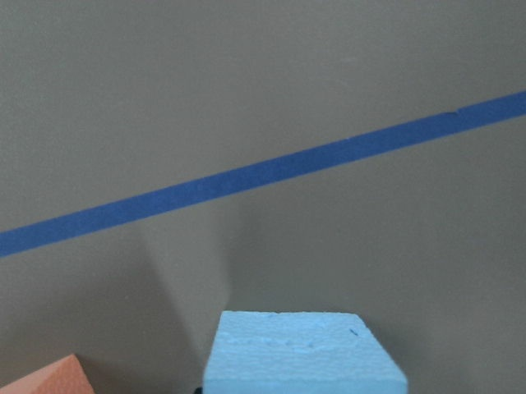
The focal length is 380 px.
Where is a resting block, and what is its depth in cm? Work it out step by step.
Position in the image: (265, 352)
Endpoints: (211, 352), (385, 352)
Apparent size = 385 - 211 = 174 px
Actual size ≈ 5.7 cm
Distance from the camera = focal length · actual size / apparent size = 380 · 5.7 / 174 = 12.4 cm
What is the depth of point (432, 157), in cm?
16.4
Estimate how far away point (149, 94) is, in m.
0.160
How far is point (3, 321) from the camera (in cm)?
16.2
